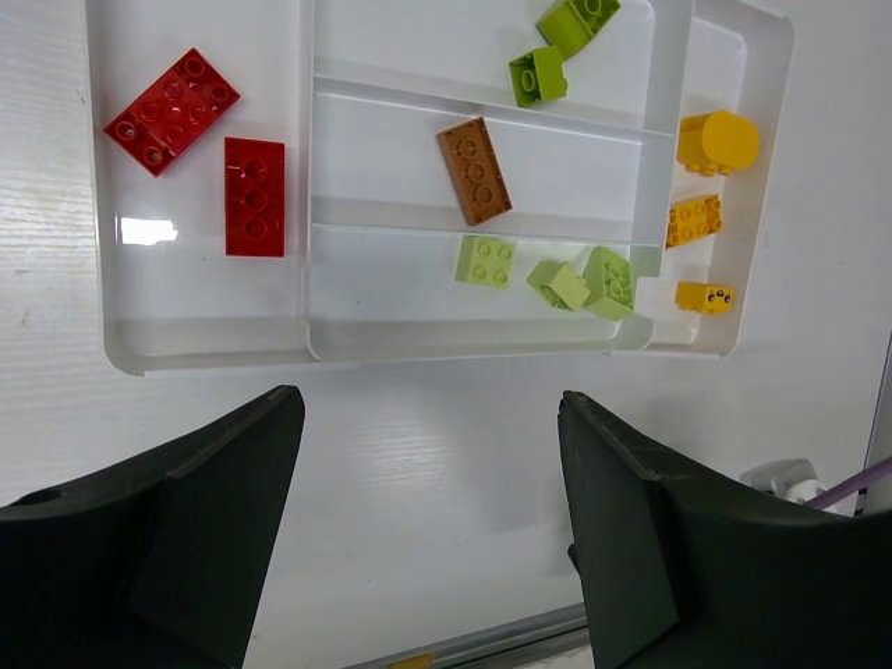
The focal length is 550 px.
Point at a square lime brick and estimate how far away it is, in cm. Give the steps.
Pixel: (484, 258)
Opposite edges: (460, 257), (512, 266)
Span in the image = √((512 − 460)² + (266 − 257)²) = 53 px
Real span ≈ 3.7 cm
Distance = focal length × real span / span in the image = 550 × 3.7 / 53 = 38.4 cm
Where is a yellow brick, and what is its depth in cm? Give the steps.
Pixel: (704, 298)
Opposite edges: (676, 295), (731, 302)
Span in the image = √((731 − 676)² + (302 − 295)²) = 55 px
Real span ≈ 4.4 cm
Distance = focal length × real span / span in the image = 550 × 4.4 / 55 = 44.0 cm
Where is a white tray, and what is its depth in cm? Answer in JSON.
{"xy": [407, 68], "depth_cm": 34.1}
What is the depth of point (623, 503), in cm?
9.1
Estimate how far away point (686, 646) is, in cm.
7.2
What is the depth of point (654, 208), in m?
0.417
